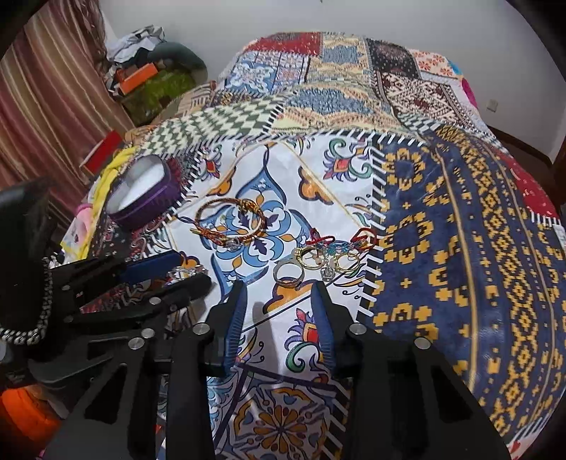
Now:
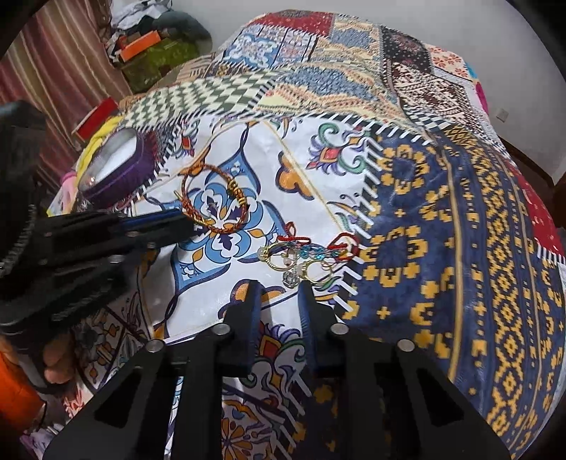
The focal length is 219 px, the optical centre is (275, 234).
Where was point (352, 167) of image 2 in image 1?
[362, 173]
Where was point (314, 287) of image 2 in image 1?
[344, 276]
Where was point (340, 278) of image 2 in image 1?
[365, 264]
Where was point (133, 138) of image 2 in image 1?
[157, 165]
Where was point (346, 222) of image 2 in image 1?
[363, 219]
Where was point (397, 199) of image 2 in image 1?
[402, 194]
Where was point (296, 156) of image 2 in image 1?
[313, 169]
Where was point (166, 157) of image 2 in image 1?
[192, 181]
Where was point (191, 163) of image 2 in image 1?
[218, 184]
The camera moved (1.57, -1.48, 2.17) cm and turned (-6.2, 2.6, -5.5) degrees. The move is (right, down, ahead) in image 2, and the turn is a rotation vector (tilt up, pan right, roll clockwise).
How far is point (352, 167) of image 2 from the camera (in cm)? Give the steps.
Match in image 1: (362, 173)
Lens distortion: too large to triangulate
Depth by eye: about 14.4 cm
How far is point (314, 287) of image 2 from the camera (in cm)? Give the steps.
Match in image 1: (344, 276)
Lens distortion: small
With the camera's turn undone = (344, 276) rotated by (6.2, -2.6, 5.5) degrees = (329, 257)
Parallax in y = 257 - 287 = -30 px
Pixels from centre = 257 - 234 = 23 px
Depth = (focal length * move down - pixels from centre * move ahead) / parallax = (219 * (-1.48) - 23 * 2.17) / (-30) = (-324.12 - 49.91) / (-30) = -374.03 / (-30) = 12.5 cm
